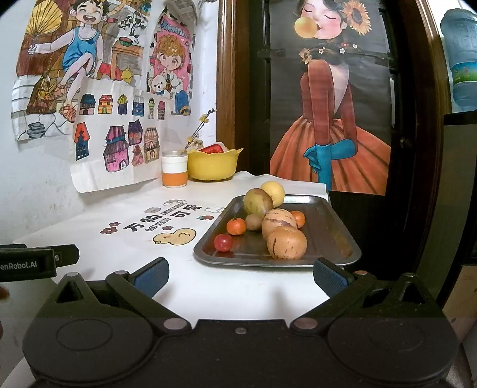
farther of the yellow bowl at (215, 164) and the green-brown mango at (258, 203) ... yellow bowl
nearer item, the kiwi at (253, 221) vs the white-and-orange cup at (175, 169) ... kiwi
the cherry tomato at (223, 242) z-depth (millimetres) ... 282
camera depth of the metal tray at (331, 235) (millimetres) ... 318
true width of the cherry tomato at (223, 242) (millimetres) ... 25
